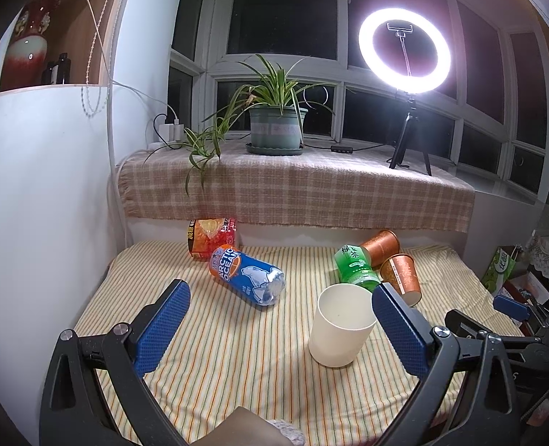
### Estimate the distance from the camera to the orange can located at <211, 237>. No need to be exact.
0.42 m

### Estimate the distance from the camera to the blue Arctic Ocean bottle located at <247, 276>. No need to be exact.
0.34 m

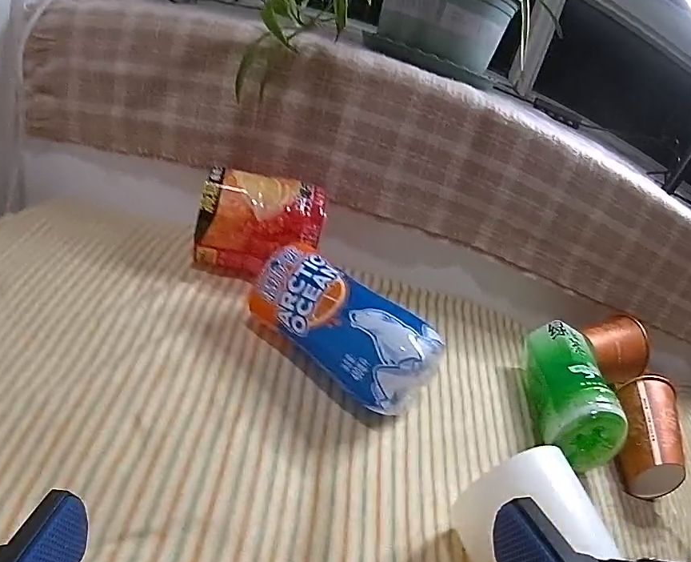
### Estimate the distance from the camera to the plaid-covered ledge located at <363, 133>. No need to be exact.
0.41 m

### Estimate the distance from the camera to the orange-red snack bag located at <259, 221>. No need to be exact.
0.37 m

